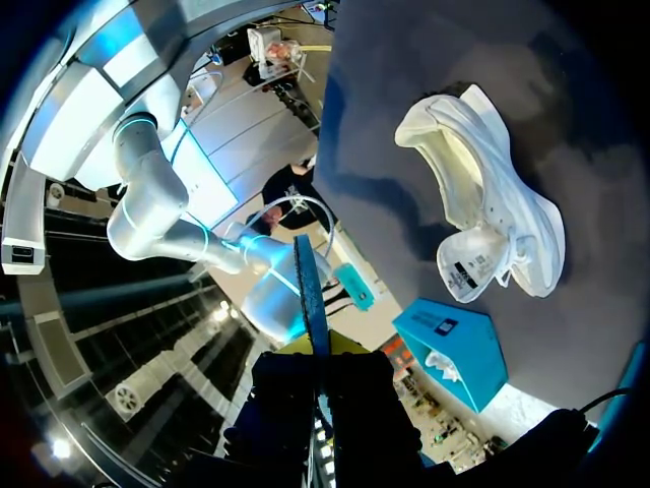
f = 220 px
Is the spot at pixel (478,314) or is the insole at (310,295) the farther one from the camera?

Probably the spot at pixel (478,314).

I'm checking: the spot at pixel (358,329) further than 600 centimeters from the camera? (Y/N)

N

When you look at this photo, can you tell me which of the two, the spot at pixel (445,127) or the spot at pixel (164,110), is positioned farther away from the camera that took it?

Farther: the spot at pixel (164,110)

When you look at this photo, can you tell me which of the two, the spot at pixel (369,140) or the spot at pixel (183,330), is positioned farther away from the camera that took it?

The spot at pixel (183,330) is further away.

